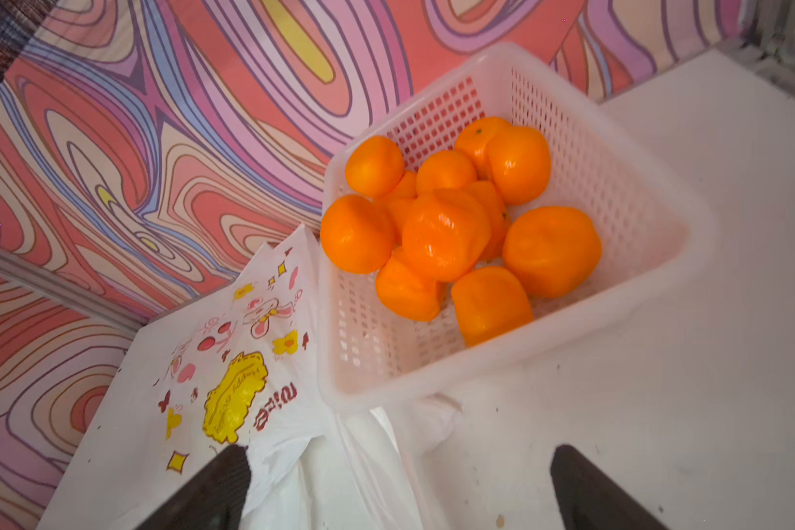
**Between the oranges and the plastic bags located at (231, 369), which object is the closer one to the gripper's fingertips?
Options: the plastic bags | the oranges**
the oranges

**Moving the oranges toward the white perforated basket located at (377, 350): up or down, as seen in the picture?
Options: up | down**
down

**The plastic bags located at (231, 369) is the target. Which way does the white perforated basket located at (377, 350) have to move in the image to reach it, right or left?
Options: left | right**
left

